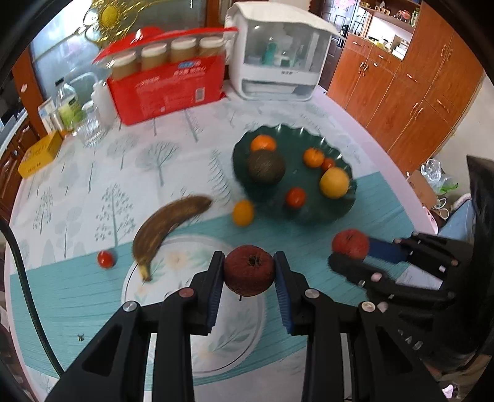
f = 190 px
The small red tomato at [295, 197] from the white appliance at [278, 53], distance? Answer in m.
0.397
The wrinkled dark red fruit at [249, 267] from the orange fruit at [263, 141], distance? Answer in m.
0.266
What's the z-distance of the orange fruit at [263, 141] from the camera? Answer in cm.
31.9
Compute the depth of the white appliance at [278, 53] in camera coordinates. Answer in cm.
36.7
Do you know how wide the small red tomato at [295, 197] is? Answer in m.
0.031
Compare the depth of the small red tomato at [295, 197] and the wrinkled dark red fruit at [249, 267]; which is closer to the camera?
wrinkled dark red fruit
